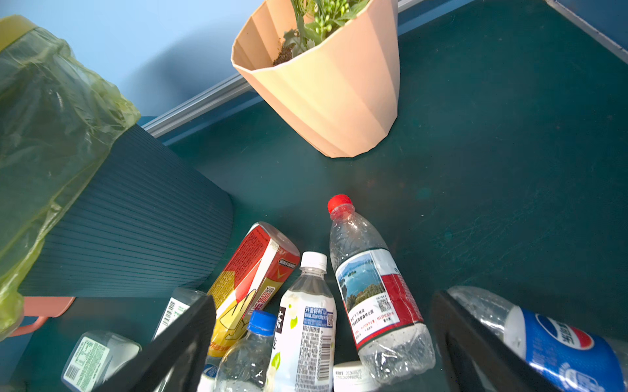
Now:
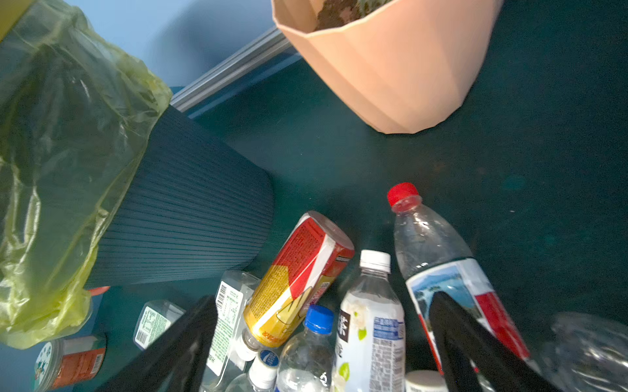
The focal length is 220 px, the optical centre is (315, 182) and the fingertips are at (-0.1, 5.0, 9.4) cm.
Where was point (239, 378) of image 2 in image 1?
out of view
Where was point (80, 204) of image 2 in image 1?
[35, 197]
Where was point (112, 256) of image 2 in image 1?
[57, 255]
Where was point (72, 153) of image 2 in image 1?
[37, 150]
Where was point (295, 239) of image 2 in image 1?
[244, 245]
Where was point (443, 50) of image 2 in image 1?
[352, 88]
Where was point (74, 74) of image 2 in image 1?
[52, 87]
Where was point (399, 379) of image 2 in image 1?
[326, 365]
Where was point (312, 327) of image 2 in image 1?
[255, 329]
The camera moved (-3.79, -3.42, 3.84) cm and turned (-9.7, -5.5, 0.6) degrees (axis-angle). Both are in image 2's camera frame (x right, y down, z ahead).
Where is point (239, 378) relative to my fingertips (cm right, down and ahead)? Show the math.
Match in image 1: out of view, so can't triangulate
Depth by eye ≈ 26.5 cm
Right of the camera ≈ -9.2 cm
Down from the camera ≈ 22.2 cm
From the fingertips = (right, down, depth) − fingertips = (-9.2, 22.2, 26.5) − (-0.1, 5.0, 9.4) = (-9.1, 17.2, 17.1) cm
Between the fingers? no
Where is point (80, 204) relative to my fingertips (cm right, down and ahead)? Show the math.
Match in image 1: (35, 197)
Lens distortion: small
Without the rotation = (35, 197) rotated by (9.7, 5.5, -0.6) degrees = (84, 163)
Parallax in y = 163 − 204 = -41 px
Pixels from centre = 163 − 182 = -19 px
Depth = (focal length × move down − pixels from centre × move ahead) ÷ parallax = (220 × (-3.42) − (-19) × 3.84) ÷ (-41) = (-752.4 − (-72.96)) ÷ (-41) = -679.44 ÷ (-41) = 16.6 cm
Right of the camera = (x − centre x) × depth ÷ focal length = (80 − 315) × 16.6 ÷ 220 = -17.7 cm
Down from the camera = (y − centre y) × depth ÷ focal length = (204 − 182) × 16.6 ÷ 220 = 1.7 cm
From the fingertips = (right, down, depth) − fingertips = (-17.7, 1.7, 16.6) − (-0.1, 5.0, 9.4) = (-17.6, -3.3, 7.2) cm
Between the fingers? no
